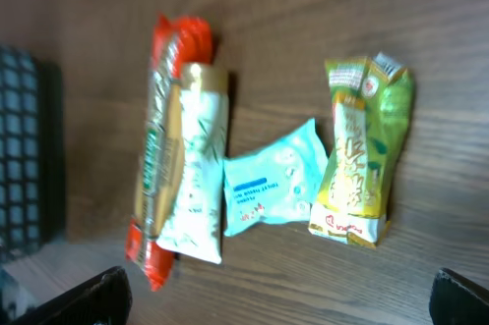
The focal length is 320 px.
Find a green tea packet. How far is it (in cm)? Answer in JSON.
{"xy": [372, 84], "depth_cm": 22.4}
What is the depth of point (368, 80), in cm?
22.2
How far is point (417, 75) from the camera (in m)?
0.235
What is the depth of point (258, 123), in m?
0.320
